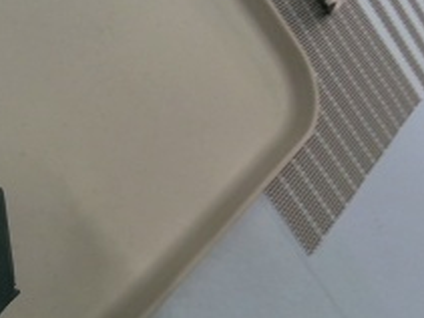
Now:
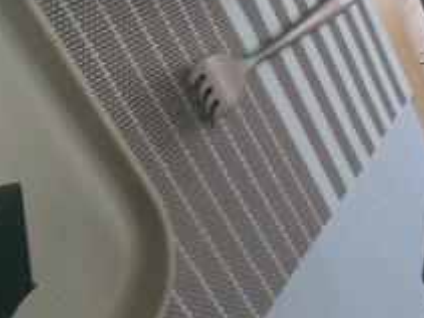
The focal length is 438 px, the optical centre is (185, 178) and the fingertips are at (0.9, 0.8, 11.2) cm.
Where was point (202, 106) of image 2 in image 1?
[320, 6]
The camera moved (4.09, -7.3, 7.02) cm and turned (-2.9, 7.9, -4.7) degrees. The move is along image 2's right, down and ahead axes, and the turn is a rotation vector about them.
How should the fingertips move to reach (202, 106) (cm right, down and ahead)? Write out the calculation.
Match in image 1: (320, 6)
Lens distortion: small
Without the rotation = (320, 6) rotated by (2.9, -7.9, 4.7) degrees = (272, -5)
Parallax in y = -5 − 106 = -111 px
Pixels from centre = -5 − 178 = -183 px
Depth = (focal length × move down − pixels from centre × move ahead) ÷ parallax = (438 × (-7.3) − (-183) × 7.02) ÷ (-111) = (-3197.4 − (-1284.66)) ÷ (-111) = -1912.74 ÷ (-111) = 17.2 cm
Right of the camera = (x − centre x) × depth ÷ focal length = (202 − 185) × 17.2 ÷ 438 = 0.7 cm
Down from the camera = (y − centre y) × depth ÷ focal length = (106 − 178) × 17.2 ÷ 438 = -2.8 cm
Offset = (right, down, depth) − fingertips = (0.7, -2.8, 17.2) − (0.9, 0.8, 11.2) = (-0.2, -3.6, 6.0) cm
Between the fingers? no
